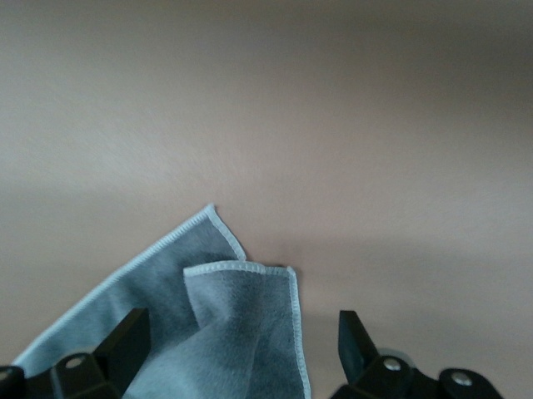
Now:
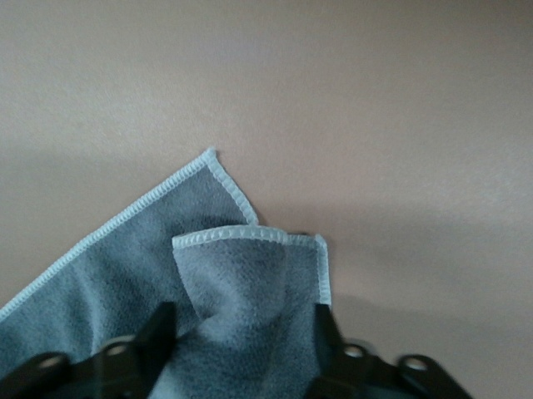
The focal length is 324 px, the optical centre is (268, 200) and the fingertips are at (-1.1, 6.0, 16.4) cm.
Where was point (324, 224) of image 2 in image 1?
[294, 258]
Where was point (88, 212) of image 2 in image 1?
[119, 251]
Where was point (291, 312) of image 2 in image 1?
[271, 326]
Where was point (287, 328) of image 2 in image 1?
[268, 338]
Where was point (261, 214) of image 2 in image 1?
[248, 251]
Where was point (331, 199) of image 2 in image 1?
[299, 239]
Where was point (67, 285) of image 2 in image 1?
[102, 307]
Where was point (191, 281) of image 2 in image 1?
[197, 300]
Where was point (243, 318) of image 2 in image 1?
[233, 324]
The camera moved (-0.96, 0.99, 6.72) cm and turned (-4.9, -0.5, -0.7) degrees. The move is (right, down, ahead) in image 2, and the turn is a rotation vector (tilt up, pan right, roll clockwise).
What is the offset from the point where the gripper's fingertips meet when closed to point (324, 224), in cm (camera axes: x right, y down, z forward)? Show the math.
Same point in image 1: (294, 258)
Lens distortion: small
With the camera's turn undone = (294, 258) rotated by (4.9, 0.5, 0.7) degrees = (296, 230)
Shift in x = 296 − 324 = -28 px
Pixels from centre = 296 − 268 = 28 px
Depth = (focal length × move right − pixels from centre × move ahead) / shift = (324 × (-0.96) − 28 × 6.72) / (-28) = (-311.04 − 188.16) / (-28) = -499.2 / (-28) = 17.8 cm
Right of the camera = (x − centre x) × depth / focal length = (324 − 268) × 17.8 / 324 = 3.1 cm
Down from the camera = (y − centre y) × depth / focal length = (224 − 200) × 17.8 / 324 = 1.3 cm
From the fingertips = (right, down, depth) − fingertips = (3.1, 1.3, 17.8) − (-1.1, 6.0, 16.4) = (4.2, -4.7, 1.4) cm
If I closed now, would that point be between the fingertips? no
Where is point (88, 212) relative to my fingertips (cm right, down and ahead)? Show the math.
Same point in image 1: (119, 251)
Lens distortion: small
With the camera's turn undone = (119, 251) rotated by (4.9, 0.5, 0.7) degrees = (123, 221)
Shift in x = 123 − 88 = 35 px
Pixels from centre = 123 − 268 = -145 px
Depth = (focal length × move right − pixels from centre × move ahead) / shift = (324 × (-0.96) − (-145) × 6.72) / 35 = (-311.04 − (-974.4)) / 35 = 663.36 / 35 = 19.0 cm
Right of the camera = (x − centre x) × depth / focal length = (88 − 268) × 19.0 / 324 = -10.6 cm
Down from the camera = (y − centre y) × depth / focal length = (212 − 200) × 19.0 / 324 = 0.7 cm
From the fingertips = (right, down, depth) − fingertips = (-10.6, 0.7, 19.0) − (-1.1, 6.0, 16.4) = (-9.5, -5.3, 2.6) cm
If I closed now, would that point be between the fingertips? no
